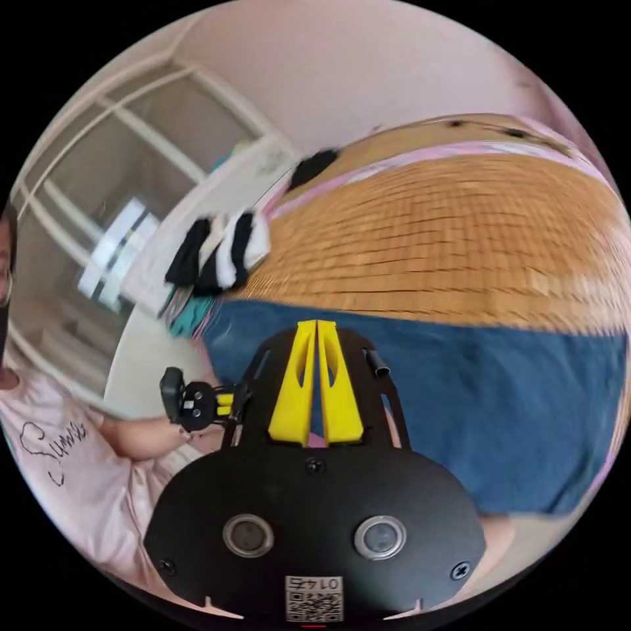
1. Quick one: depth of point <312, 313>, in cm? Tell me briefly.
Along the camera's viewing axis, point <312, 313> is 46.8 centimeters out.
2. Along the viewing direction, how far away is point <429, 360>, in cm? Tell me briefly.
Point <429, 360> sits 26.1 centimeters from the camera.
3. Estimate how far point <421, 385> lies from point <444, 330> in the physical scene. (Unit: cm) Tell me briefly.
The straight-line distance between point <444, 330> and point <421, 385> is 10.2 centimeters.
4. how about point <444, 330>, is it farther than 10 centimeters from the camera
yes
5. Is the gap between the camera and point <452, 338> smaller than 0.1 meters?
no
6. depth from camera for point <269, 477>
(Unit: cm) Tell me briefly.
From the viewpoint of this photo, point <269, 477> is 4.0 centimeters away.
